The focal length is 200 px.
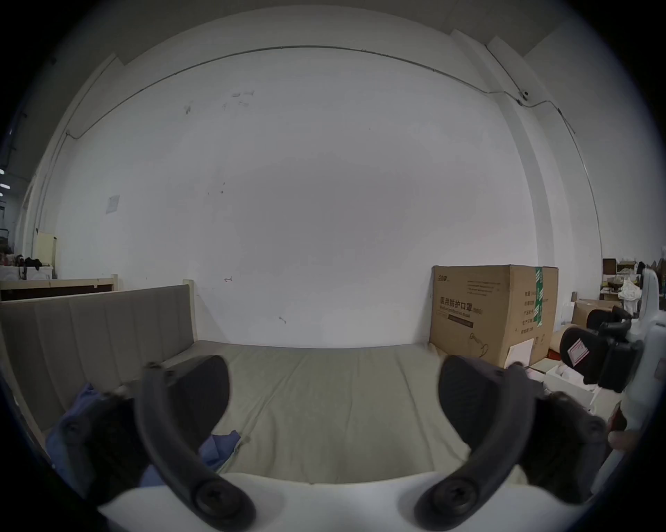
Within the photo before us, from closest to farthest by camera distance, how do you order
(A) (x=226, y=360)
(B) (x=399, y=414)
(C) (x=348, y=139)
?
(B) (x=399, y=414)
(A) (x=226, y=360)
(C) (x=348, y=139)

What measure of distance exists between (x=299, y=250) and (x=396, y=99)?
1.474 metres

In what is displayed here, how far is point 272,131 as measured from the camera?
1.104m

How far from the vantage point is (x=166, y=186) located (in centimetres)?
102.8

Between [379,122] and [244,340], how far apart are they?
1.742m

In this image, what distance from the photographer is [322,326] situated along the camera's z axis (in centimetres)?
110.9

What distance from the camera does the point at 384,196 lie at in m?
1.155

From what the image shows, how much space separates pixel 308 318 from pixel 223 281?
0.560 m

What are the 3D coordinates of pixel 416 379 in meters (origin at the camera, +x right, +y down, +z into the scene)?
(0.351, 0.474, 0.695)

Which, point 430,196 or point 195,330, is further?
point 430,196

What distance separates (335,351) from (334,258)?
1.743 ft

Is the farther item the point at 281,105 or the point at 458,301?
the point at 281,105

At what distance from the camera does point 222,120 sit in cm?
107.3

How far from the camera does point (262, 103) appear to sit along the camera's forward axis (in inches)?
43.41

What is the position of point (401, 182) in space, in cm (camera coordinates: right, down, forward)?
(44.3, -55.6, 116.6)

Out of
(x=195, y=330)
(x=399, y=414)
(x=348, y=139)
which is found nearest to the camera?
(x=399, y=414)

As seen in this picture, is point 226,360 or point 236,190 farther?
point 236,190

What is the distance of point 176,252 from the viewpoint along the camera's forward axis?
1.034 metres

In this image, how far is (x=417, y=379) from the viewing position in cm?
69.6

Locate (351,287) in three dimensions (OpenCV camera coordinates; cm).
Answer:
(10.3, 12.2, 112.9)

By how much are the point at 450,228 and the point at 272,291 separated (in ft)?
3.997

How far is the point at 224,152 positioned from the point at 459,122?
1947 mm

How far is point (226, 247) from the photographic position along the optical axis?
107.0 centimetres
